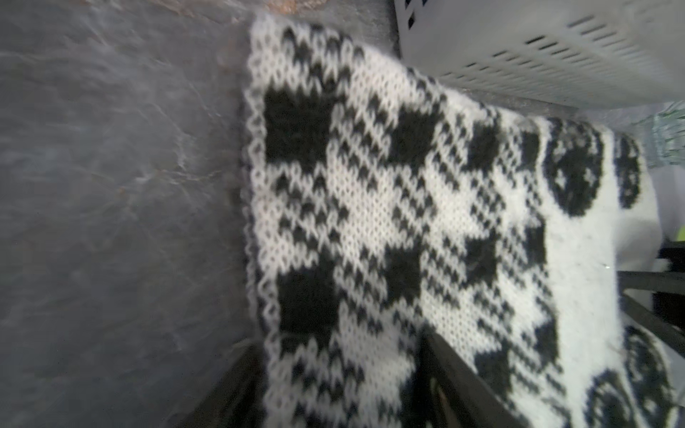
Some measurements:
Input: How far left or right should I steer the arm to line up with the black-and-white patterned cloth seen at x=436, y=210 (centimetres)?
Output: 3.7 cm right or so.
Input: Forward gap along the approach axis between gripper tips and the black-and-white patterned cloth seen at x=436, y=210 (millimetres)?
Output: 24 mm from the fingertips.
